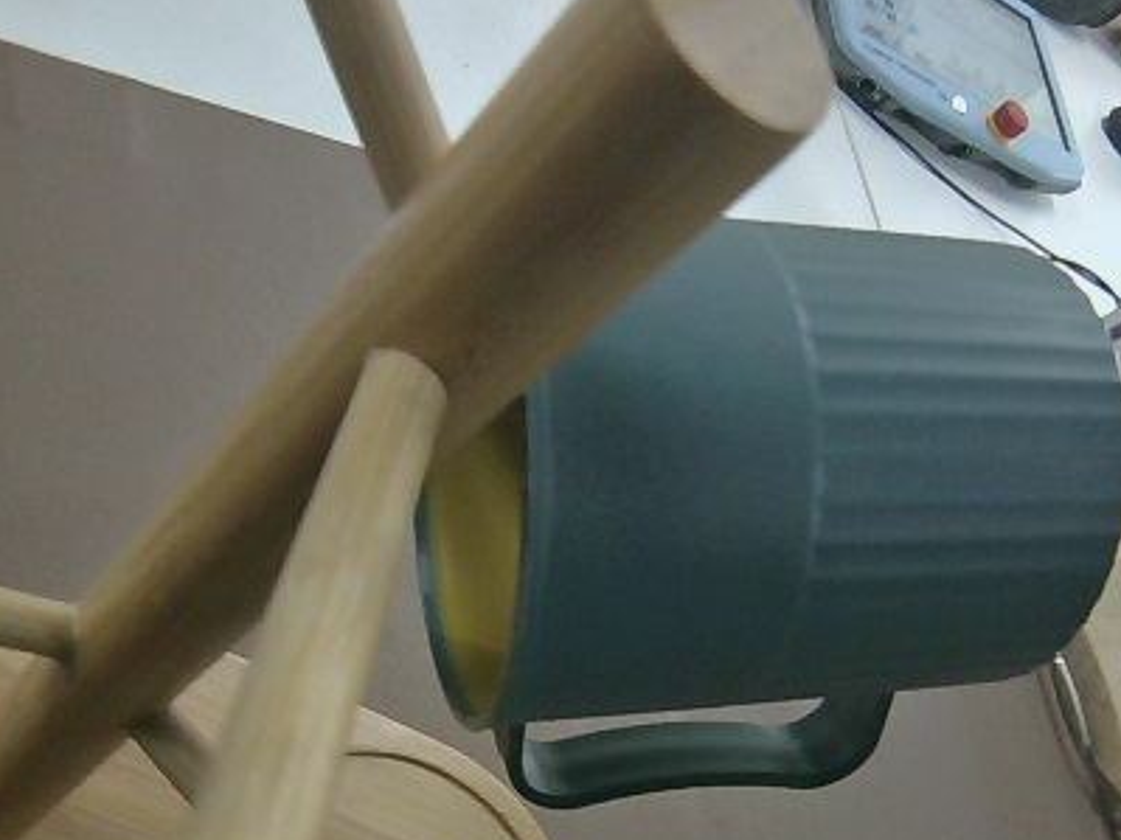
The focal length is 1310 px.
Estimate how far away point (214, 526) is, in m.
0.184
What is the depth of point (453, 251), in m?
0.136
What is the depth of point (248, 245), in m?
0.455
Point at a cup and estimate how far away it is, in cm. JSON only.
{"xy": [824, 476], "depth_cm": 18.1}
